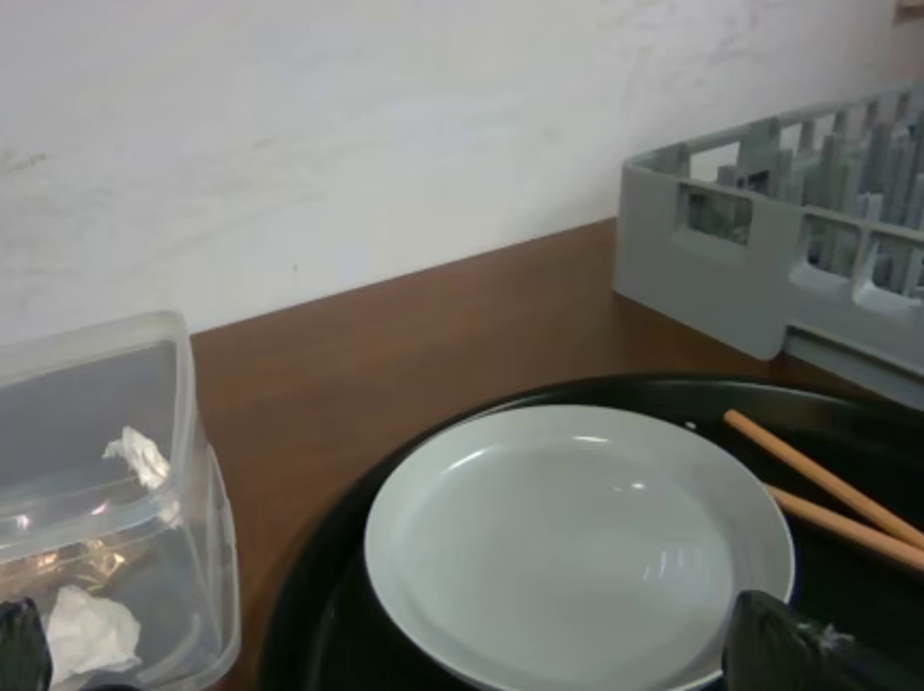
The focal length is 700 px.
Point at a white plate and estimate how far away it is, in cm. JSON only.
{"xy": [574, 528], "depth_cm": 34.6}
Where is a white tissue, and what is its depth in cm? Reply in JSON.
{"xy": [91, 629], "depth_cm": 28.8}
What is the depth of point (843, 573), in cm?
30.0
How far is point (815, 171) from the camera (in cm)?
56.9
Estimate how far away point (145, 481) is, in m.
0.387
